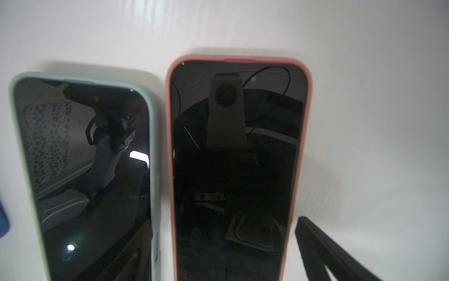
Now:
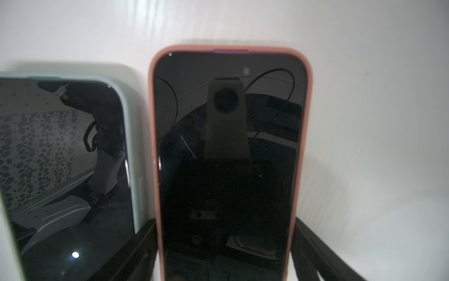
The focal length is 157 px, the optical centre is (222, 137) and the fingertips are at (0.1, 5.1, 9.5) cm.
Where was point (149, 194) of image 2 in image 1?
[162, 187]
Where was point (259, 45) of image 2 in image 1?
[265, 55]
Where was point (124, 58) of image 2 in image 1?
[140, 63]
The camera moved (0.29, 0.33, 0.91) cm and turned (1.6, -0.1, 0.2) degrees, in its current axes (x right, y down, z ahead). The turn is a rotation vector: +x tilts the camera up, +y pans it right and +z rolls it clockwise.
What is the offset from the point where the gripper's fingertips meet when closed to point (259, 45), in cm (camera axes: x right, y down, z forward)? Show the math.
Match in image 1: (265, 55)
Lens distortion: small
With the camera's turn undone = (265, 55) rotated by (-1.6, 0.1, -0.2) degrees = (264, 60)
Parallax in y = 60 - 45 = 15 px
Pixels from centre = 60 - 137 = -77 px
Depth = (focal length * move down - pixels from centre * move ahead) / parallax = (157 * 0.33 - (-77) * 0.91) / 15 = (51.81 - (-70.07)) / 15 = 121.88 / 15 = 8.1 cm
Right of the camera ≈ 1.9 cm
Down from the camera ≈ -4.4 cm
Offset = (right, down, depth) - fingertips = (1.9, -4.4, 8.1) - (0.1, 5.1, 9.5) = (1.8, -9.5, -1.4) cm
Between the fingers? no
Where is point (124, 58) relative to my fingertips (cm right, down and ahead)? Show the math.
Match in image 1: (140, 63)
Lens distortion: small
With the camera's turn undone = (140, 63) rotated by (-1.6, 0.1, -0.2) degrees = (141, 69)
Parallax in x = 141 - 124 = 17 px
Pixels from centre = 141 - 222 = -81 px
Depth = (focal length * move right - pixels from centre * move ahead) / parallax = (157 * 0.29 - (-81) * 0.91) / 17 = (45.53 - (-73.71)) / 17 = 119.24 / 17 = 7.0 cm
Right of the camera ≈ -4.4 cm
Down from the camera ≈ -3.3 cm
Offset = (right, down, depth) - fingertips = (-4.4, -3.3, 7.0) - (0.1, 5.1, 9.5) = (-4.5, -8.4, -2.5) cm
Between the fingers? no
